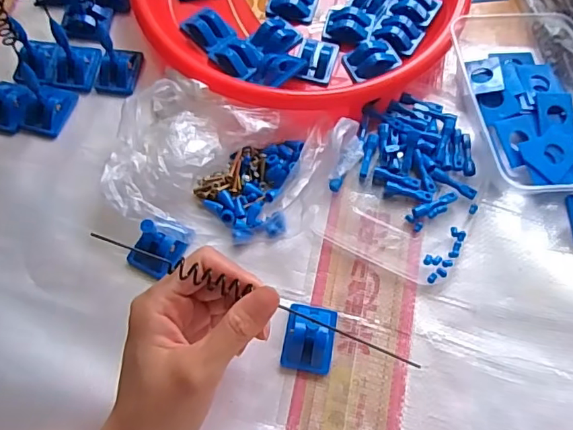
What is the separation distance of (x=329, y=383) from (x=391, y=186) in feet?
0.509

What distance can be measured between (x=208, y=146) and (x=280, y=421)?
204 millimetres

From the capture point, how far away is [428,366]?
1.175 feet

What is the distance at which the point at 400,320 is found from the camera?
1.217 feet

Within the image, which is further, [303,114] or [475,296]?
[303,114]

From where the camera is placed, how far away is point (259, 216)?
401 mm

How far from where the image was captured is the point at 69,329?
0.366 metres

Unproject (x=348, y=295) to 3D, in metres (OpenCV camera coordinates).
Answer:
(0.045, 0.059, 0.379)

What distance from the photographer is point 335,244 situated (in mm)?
395

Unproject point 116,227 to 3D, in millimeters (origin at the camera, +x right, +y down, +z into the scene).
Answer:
(-132, 10, 404)

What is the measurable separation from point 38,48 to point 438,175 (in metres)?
0.357

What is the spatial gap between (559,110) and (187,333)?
13.89 inches

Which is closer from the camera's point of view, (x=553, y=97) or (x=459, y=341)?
(x=459, y=341)

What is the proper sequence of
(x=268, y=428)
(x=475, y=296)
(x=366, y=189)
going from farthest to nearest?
(x=366, y=189) > (x=475, y=296) > (x=268, y=428)

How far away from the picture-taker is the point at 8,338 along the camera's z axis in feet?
1.181

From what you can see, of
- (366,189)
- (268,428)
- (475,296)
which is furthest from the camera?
(366,189)

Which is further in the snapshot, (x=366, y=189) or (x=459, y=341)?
(x=366, y=189)

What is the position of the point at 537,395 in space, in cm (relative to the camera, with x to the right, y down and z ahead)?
(17.0, 12.2, 35.1)

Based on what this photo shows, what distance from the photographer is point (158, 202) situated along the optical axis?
1.260 feet

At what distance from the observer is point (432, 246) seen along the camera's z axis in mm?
396

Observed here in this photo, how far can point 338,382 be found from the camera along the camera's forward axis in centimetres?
35.3

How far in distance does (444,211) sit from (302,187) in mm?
112

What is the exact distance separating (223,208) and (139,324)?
0.440 ft
